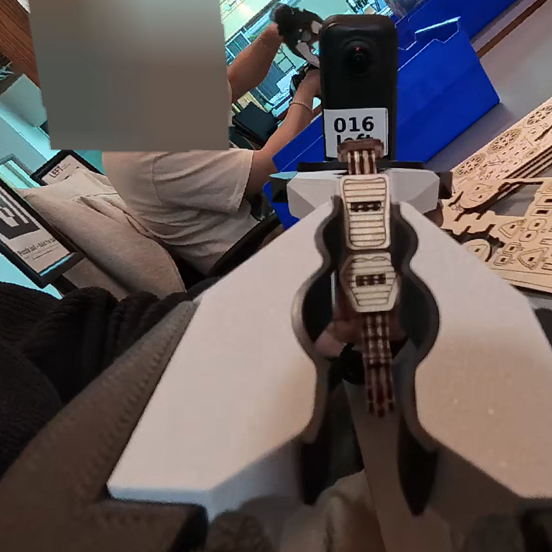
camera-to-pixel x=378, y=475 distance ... 25.7 cm
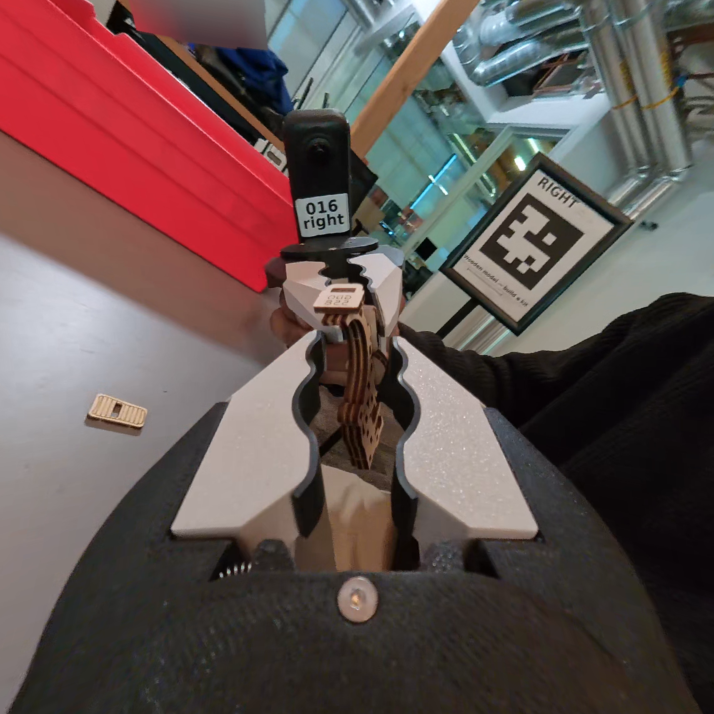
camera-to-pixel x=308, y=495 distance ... 7.0 cm
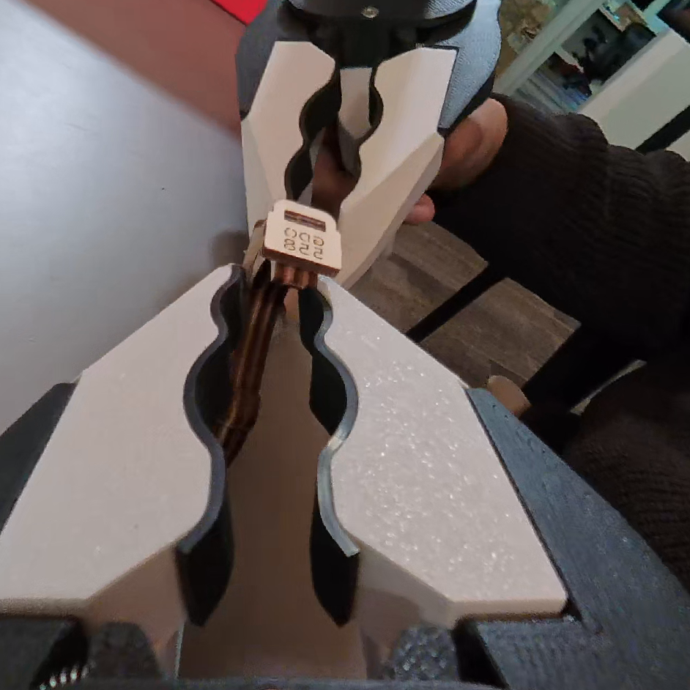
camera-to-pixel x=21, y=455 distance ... 7.8 cm
